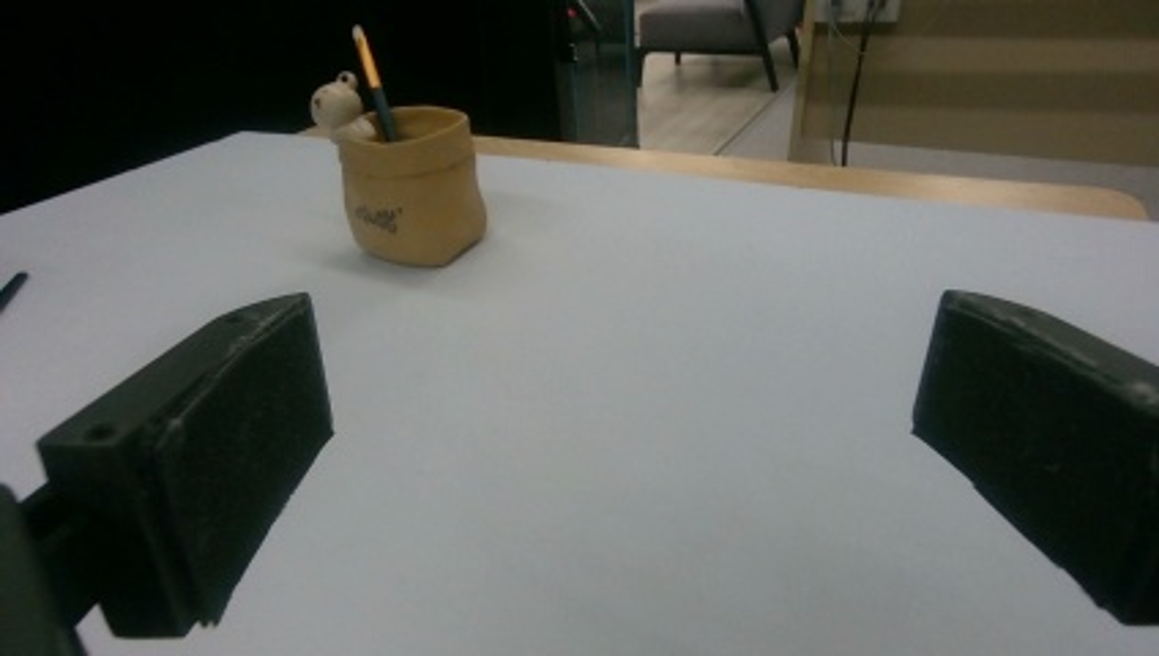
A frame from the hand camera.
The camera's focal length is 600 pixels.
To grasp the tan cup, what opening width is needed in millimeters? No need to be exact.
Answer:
77 mm
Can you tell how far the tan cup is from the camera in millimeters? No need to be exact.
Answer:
335 mm
